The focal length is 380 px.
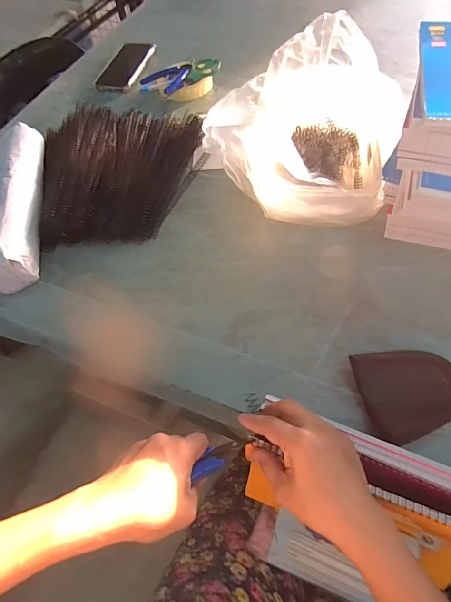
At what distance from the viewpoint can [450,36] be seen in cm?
45.7

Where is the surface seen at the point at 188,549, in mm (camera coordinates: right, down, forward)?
(-47, 321, 491)

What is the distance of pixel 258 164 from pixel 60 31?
51.23 inches

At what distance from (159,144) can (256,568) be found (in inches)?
25.03

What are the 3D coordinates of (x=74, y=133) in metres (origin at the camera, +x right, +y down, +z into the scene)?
(-0.250, -0.281, 0.654)

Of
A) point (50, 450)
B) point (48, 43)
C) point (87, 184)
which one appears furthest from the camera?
point (50, 450)

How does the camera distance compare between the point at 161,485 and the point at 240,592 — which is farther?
the point at 240,592

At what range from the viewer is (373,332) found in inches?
17.64

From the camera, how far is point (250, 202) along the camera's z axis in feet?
1.960

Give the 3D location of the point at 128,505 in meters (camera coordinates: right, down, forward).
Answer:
(-0.069, 0.148, 0.277)

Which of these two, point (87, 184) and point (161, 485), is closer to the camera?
point (161, 485)

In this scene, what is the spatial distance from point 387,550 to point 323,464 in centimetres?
7.2

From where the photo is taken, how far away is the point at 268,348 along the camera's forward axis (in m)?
0.458

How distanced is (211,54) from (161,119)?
1.117ft

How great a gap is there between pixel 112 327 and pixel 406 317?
0.366m

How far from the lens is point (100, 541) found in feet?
0.865

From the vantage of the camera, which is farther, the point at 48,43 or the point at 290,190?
the point at 48,43

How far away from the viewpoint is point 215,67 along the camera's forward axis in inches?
30.75

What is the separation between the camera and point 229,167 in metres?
0.558

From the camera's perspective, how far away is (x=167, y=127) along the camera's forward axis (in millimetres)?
668

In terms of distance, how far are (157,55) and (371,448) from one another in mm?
923

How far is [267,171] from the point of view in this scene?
1.704 ft

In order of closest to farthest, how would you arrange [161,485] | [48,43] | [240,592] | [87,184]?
[161,485] → [240,592] → [87,184] → [48,43]
